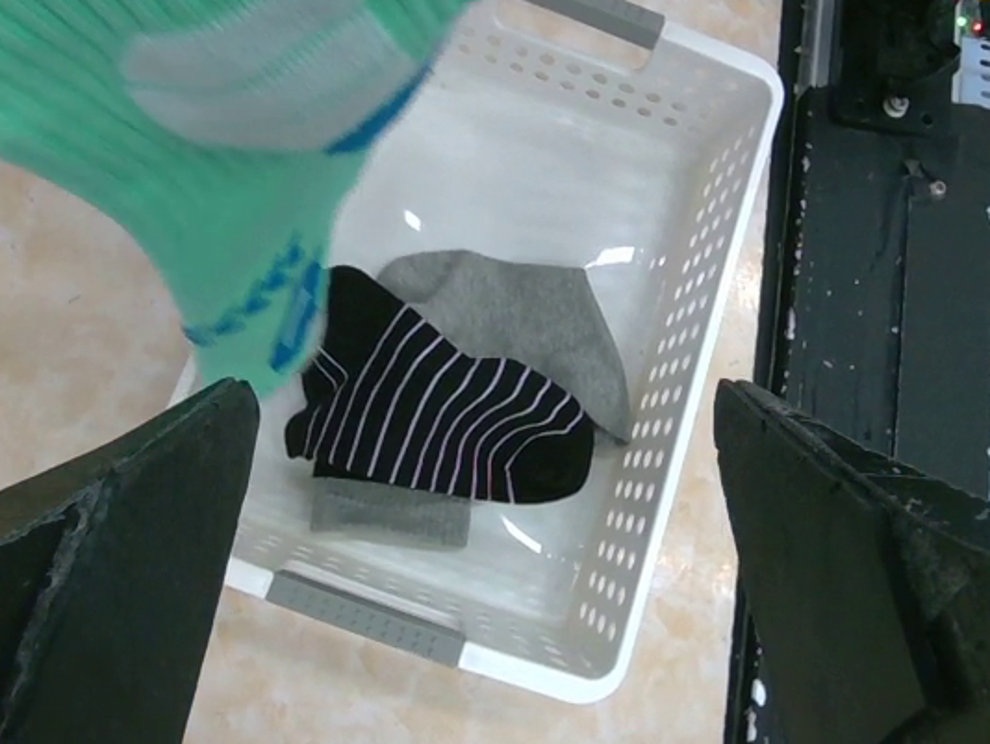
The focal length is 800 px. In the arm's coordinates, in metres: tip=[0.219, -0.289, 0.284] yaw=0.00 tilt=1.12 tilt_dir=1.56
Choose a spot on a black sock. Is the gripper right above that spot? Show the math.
Black sock: at (438, 420)
Going straight down, the gripper lands at: (464, 466)
Error right in the image ≈ -0.012 m
Error up in the image ≈ 0.021 m
Image right, in the arm's axes = (cos(yaw), sin(yaw)) = (cos(0.00), sin(0.00)) = (1.000, 0.000)
Image up, in the arm's axes = (-sin(yaw), cos(yaw)) = (0.000, 1.000)
Move = error right * image right + error up * image up = -0.012 * (1.000, 0.000) + 0.021 * (0.000, 1.000) = (-0.012, 0.021) m
New position = tip + move = (0.219, -0.289) + (-0.012, 0.021) = (0.207, -0.268) m
Distance to move = sqrt((-0.012)^2 + 0.021^2) = 0.024 m
Lined up (within 0.02 m)? 0.024 >= 0.02, so no
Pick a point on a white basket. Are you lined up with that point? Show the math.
White basket: at (525, 104)
Going straight down, the gripper lands at: (464, 466)
Error right in the image ≈ 0.032 m
Error up in the image ≈ 0.200 m
Image right, in the arm's axes = (cos(yaw), sin(yaw)) = (cos(0.00), sin(0.00)) = (1.000, 0.000)
Image up, in the arm's axes = (-sin(yaw), cos(yaw)) = (0.000, 1.000)
Move = error right * image right + error up * image up = 0.032 * (1.000, 0.000) + 0.200 * (0.000, 1.000) = (0.032, 0.200) m
New position = tip + move = (0.219, -0.289) + (0.032, 0.200) = (0.251, -0.089) m
Distance to move = sqrt(0.032^2 + 0.200^2) = 0.203 m
Lined up (within 0.02 m)? 0.203 >= 0.02, so no
